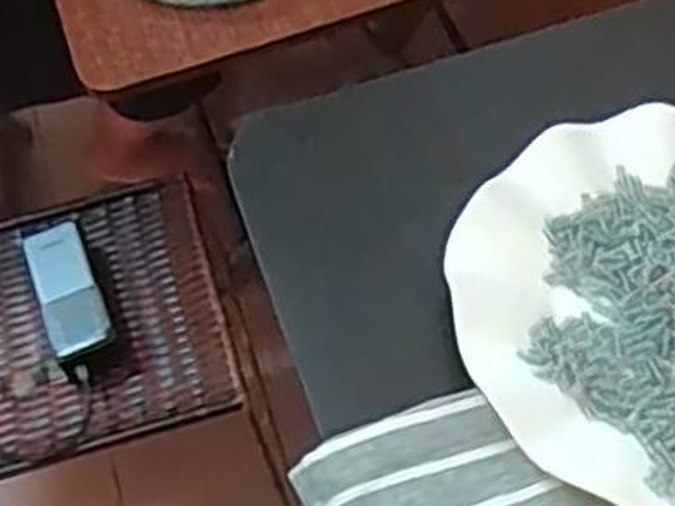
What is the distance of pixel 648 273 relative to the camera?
423 millimetres

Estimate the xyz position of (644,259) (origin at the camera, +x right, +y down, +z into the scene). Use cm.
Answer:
(12.6, 0.2, 42.8)

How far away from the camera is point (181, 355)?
0.927m

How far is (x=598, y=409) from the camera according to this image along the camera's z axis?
40.3cm

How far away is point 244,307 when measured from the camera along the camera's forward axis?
1303 millimetres

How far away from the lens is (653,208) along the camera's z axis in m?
0.447

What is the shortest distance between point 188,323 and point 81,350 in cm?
10.3

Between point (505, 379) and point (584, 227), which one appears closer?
point (505, 379)

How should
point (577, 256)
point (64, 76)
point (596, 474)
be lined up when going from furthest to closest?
point (64, 76)
point (577, 256)
point (596, 474)

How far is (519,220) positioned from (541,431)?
3.66 inches

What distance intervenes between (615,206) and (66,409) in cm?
58.9

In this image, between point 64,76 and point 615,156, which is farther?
point 64,76

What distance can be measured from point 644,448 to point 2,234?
741 mm

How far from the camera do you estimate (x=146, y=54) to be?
0.827 meters

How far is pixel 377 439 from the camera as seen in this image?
40.9 centimetres

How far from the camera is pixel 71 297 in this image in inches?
35.73

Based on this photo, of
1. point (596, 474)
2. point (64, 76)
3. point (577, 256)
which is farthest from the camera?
point (64, 76)

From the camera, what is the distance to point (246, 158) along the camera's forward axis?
1.615 feet

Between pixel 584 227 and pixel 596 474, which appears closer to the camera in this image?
pixel 596 474

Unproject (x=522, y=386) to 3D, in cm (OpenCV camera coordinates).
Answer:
(7.1, 5.1, 40.5)

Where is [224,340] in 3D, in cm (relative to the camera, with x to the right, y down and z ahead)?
(-10.0, 7.6, 93.1)

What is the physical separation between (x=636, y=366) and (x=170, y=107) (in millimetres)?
818

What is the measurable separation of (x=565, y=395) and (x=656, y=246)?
0.077 m
